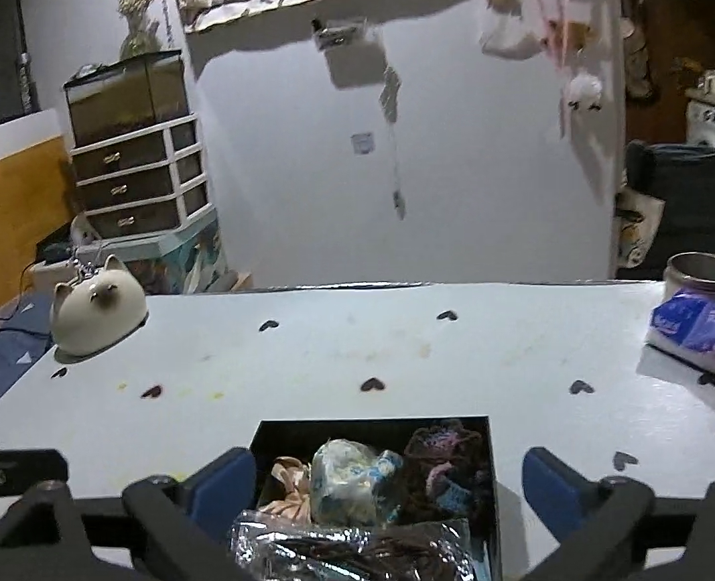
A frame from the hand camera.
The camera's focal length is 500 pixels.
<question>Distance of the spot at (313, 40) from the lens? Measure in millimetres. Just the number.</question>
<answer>1184</answer>
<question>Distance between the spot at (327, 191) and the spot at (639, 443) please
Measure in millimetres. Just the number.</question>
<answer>1116</answer>
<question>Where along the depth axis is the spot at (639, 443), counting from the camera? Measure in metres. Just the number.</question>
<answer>0.404</answer>
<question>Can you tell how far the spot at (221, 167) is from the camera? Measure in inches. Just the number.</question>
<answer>55.5</answer>
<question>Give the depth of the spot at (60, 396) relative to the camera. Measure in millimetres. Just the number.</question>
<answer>630</answer>
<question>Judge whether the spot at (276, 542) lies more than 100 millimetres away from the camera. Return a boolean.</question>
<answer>true</answer>
